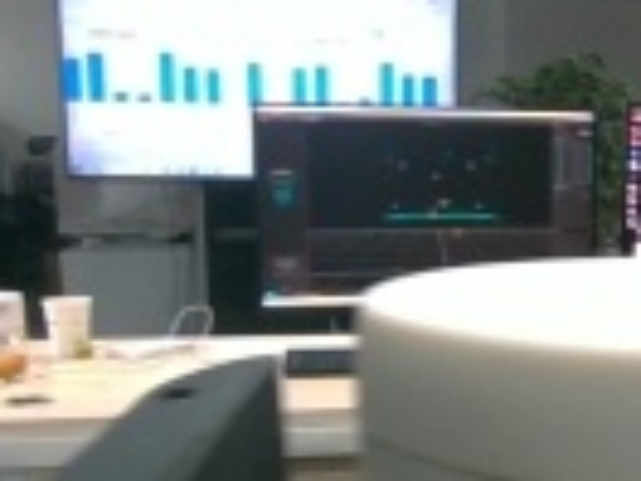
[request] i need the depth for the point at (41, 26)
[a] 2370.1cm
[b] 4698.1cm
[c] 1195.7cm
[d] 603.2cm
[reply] d
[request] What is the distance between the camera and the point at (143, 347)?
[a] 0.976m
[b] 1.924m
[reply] b
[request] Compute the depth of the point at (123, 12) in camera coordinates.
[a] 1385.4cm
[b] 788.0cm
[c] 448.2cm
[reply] c
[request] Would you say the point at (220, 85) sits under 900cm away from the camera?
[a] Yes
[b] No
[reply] a
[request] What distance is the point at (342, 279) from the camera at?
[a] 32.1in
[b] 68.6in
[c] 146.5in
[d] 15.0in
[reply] b
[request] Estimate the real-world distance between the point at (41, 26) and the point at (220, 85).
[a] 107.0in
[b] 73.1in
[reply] b
